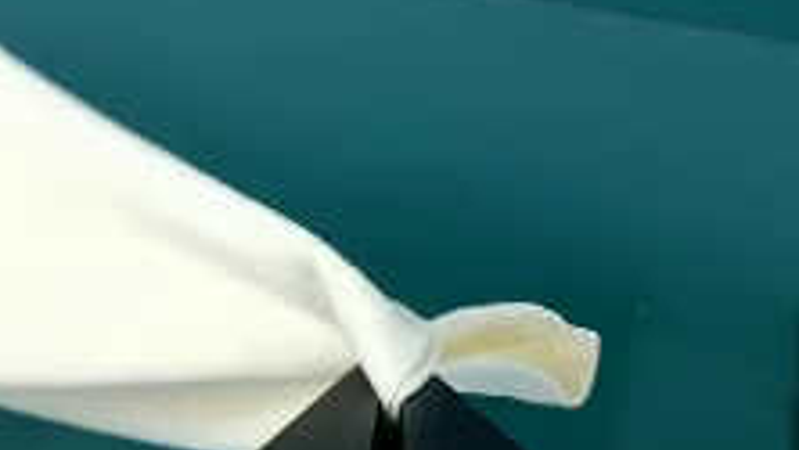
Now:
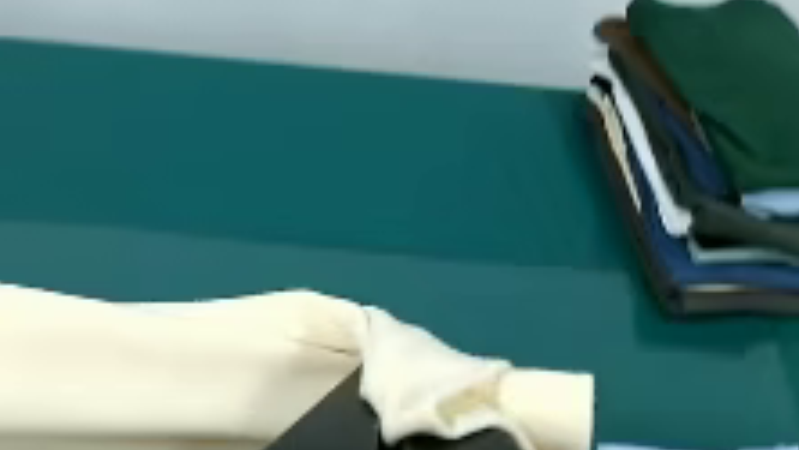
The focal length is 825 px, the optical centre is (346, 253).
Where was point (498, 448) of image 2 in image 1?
on the gripper
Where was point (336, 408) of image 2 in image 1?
on the gripper
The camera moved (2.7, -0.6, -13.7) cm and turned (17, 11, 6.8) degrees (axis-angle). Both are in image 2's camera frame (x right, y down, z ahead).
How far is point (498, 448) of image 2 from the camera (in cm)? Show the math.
In image 1: it moves with the camera, so can't triangulate
Depth by eye: about 12.5 cm
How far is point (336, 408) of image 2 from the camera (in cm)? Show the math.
In image 1: it moves with the camera, so can't triangulate
Depth by eye: about 13.9 cm
